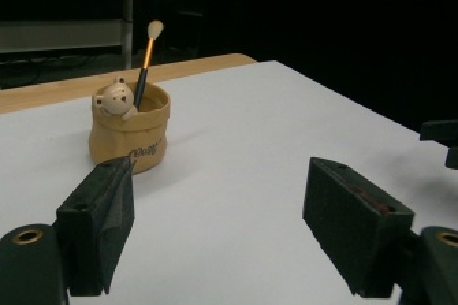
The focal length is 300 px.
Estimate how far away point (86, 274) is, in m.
0.072
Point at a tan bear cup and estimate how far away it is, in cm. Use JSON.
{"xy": [127, 131], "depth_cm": 28.4}
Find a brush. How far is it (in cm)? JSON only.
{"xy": [156, 25], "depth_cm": 32.1}
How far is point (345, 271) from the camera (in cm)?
8.0
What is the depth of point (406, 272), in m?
0.066
